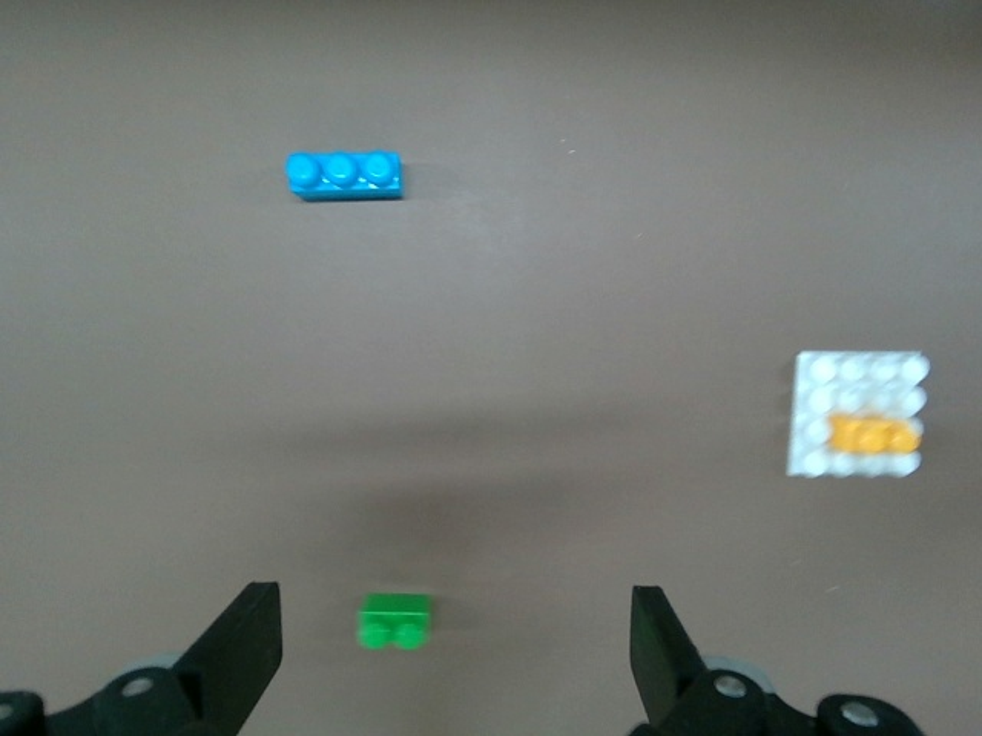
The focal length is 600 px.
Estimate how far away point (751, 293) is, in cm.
59.1
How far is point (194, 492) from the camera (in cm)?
57.9
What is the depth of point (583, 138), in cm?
55.9
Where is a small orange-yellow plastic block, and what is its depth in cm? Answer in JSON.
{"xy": [864, 436], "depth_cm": 58.4}
